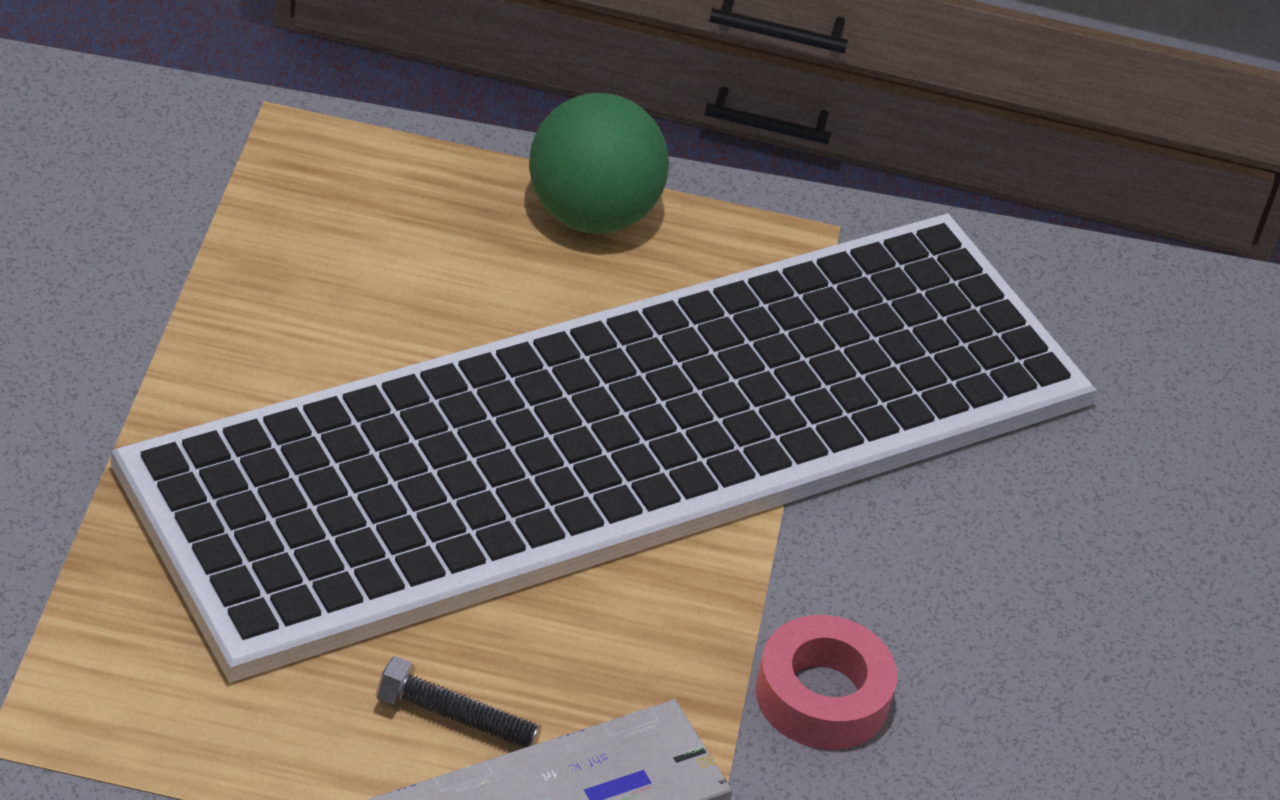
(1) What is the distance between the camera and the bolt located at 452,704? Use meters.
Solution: 1.22 metres
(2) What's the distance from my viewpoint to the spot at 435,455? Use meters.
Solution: 1.31 metres
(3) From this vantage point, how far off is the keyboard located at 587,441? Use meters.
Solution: 1.33 metres
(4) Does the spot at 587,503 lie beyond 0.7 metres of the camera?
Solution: yes
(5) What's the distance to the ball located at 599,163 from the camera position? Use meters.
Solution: 1.41 metres
